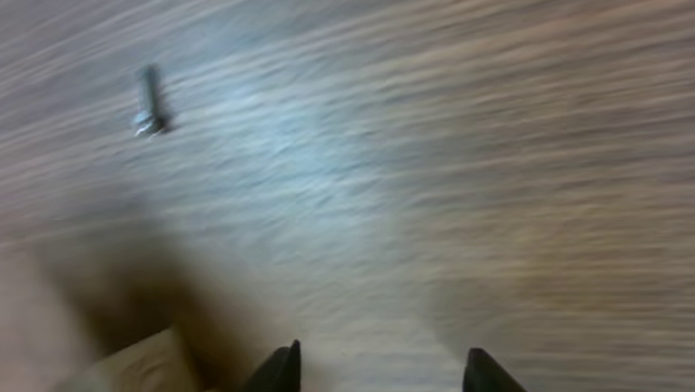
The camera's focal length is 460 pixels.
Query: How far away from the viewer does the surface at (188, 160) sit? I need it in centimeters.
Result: 15.3cm
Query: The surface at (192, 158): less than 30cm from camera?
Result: Yes
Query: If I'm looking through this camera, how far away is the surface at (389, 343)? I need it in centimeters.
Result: 12.7cm
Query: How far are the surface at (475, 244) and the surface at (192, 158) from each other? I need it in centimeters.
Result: 9.4cm
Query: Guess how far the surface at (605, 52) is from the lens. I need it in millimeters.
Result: 94mm
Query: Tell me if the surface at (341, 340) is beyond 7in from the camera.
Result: No
